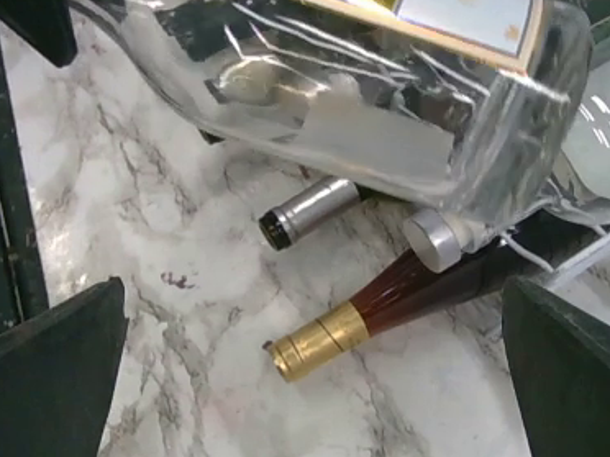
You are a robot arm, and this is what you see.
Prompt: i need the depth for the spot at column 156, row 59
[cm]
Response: Approximately 23.2 cm.

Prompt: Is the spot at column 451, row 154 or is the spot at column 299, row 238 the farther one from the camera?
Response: The spot at column 299, row 238, I'd say.

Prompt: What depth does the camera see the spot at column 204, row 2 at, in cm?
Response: Roughly 22.4 cm.

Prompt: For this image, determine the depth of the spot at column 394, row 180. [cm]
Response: It's about 24.4 cm away.

